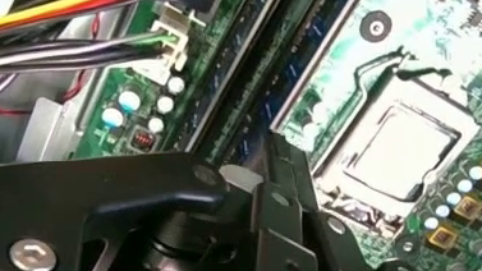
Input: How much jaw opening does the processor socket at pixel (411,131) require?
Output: 5 cm
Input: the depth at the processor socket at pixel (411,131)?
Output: 20 cm
